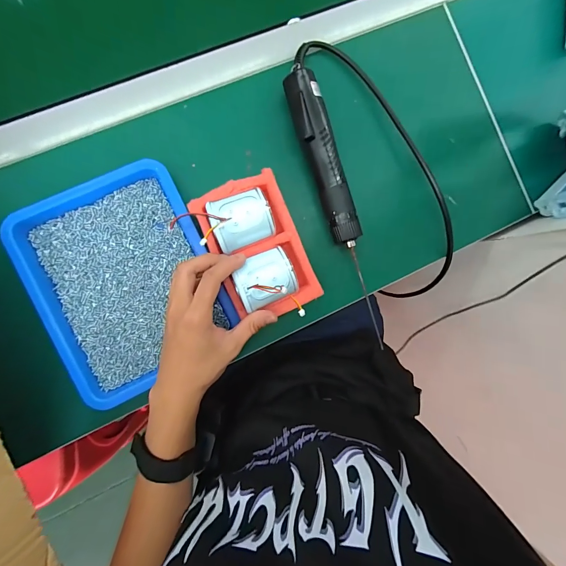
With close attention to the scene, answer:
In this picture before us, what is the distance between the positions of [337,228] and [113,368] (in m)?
0.282

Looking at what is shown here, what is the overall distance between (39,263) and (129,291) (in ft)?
0.305

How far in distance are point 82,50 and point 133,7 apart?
13.4 cm

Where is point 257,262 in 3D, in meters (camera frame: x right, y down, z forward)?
(-0.026, -0.021, 0.319)

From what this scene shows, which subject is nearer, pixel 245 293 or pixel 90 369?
pixel 245 293

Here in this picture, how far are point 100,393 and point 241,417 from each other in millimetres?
153

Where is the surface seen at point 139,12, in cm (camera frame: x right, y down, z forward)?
(-27.1, -51.2, 58.6)

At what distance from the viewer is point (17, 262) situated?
0.318 m

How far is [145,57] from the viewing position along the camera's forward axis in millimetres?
630

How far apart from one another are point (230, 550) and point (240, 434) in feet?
0.410

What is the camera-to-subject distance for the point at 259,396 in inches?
15.81

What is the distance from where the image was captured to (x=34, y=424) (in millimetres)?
361

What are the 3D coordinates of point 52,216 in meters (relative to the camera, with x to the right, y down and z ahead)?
(-0.241, -0.070, 0.337)

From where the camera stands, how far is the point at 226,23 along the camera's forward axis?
71.2cm

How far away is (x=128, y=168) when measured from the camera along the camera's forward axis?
13.30 inches

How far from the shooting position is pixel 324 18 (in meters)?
0.600

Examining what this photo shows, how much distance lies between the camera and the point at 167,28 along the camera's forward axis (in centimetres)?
63.5

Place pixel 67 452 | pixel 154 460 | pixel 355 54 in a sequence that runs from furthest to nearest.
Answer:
1. pixel 67 452
2. pixel 355 54
3. pixel 154 460

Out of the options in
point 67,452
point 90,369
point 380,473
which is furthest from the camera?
point 67,452

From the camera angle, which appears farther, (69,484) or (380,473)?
(69,484)

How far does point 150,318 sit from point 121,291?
0.042 metres

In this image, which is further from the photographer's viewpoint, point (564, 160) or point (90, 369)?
point (564, 160)

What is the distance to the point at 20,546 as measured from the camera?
250 millimetres
